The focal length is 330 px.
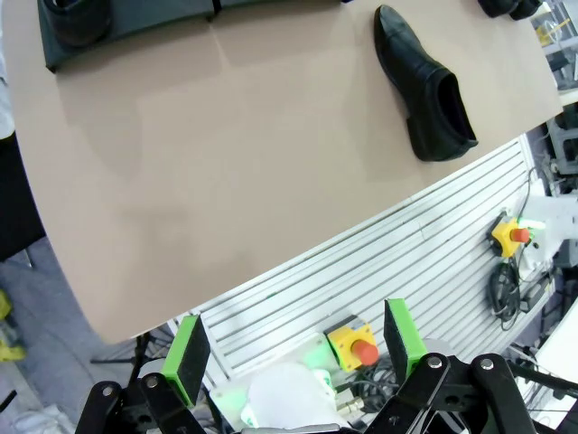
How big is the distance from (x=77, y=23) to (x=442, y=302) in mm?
822

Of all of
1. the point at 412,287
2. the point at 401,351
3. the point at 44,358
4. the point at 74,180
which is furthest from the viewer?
the point at 44,358

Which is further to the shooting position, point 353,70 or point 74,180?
point 353,70

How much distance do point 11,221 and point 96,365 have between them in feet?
2.427

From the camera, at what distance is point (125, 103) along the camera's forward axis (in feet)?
1.176

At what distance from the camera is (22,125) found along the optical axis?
0.311 metres

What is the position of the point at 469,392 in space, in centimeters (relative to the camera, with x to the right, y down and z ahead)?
(5.8, 5.6, 8.6)

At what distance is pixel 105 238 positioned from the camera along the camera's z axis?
1.172ft

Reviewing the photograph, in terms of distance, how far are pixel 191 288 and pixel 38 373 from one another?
51.92 inches

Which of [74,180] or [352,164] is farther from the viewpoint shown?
[352,164]

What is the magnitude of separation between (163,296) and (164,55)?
1.018 ft

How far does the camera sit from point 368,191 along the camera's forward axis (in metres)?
0.466

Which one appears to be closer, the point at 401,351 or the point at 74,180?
the point at 401,351

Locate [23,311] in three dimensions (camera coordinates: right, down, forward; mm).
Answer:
(-1128, 377, 1015)

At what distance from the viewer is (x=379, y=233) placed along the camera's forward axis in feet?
2.080

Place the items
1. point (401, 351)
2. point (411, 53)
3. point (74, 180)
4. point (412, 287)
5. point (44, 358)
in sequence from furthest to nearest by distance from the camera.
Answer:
point (44, 358), point (412, 287), point (411, 53), point (74, 180), point (401, 351)

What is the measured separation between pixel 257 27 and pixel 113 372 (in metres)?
1.355

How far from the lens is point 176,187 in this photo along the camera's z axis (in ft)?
1.260

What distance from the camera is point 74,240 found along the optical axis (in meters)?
0.344

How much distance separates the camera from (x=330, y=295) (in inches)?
23.84

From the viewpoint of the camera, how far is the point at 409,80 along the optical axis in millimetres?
430

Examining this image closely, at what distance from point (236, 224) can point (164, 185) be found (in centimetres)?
10.2

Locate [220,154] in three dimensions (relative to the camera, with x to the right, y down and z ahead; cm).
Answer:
(-8.9, -8.5, 40.0)
